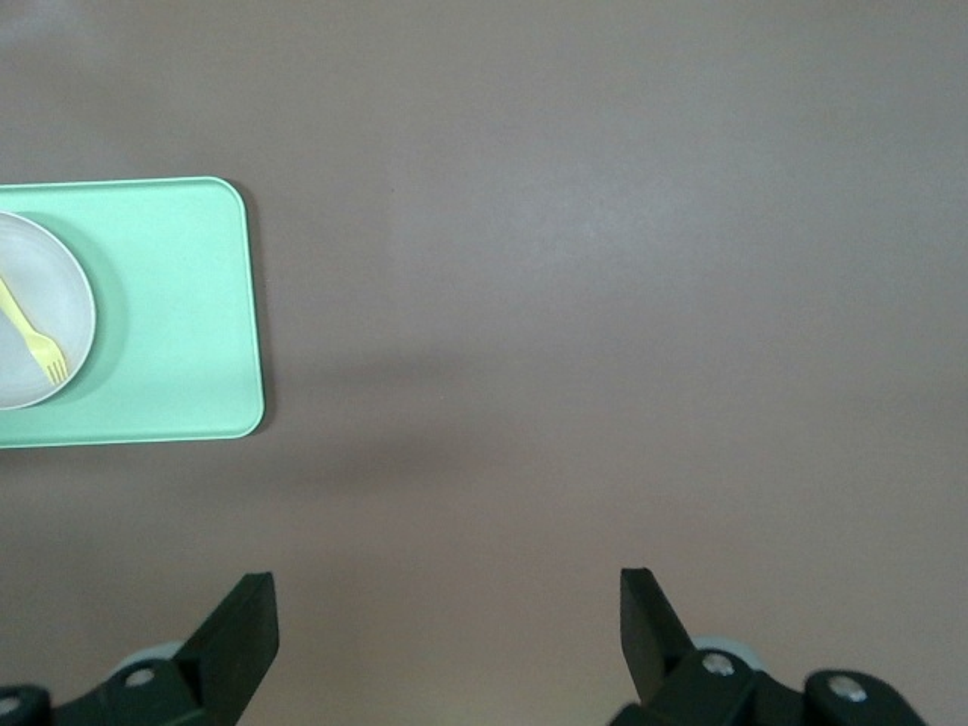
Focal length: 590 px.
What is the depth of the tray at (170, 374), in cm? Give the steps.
True span: about 26.6 cm
Edges: (121, 182), (133, 440)
Span in pixels = sqrt((133 - 121)^2 + (440 - 182)^2) = 258 px
Distance = focal length * true span / span in pixels = 590 * 26.6 / 258 = 60.8 cm
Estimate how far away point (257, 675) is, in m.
0.136
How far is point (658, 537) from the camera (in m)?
0.636
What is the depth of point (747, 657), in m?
0.657
